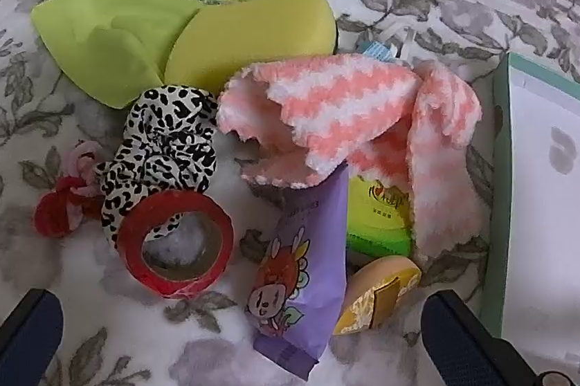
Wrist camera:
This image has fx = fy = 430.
**will need to grip the red tape roll, how wide is it
Measure in m. Just the number.**
0.054

**what depth is the pink-and-white striped fuzzy cloth at
Measure in m. Just the number.**
0.207

**Guess how far the yellow sponge seen at 293,22 is from the lens. Measure in m. Just the number.**
0.221

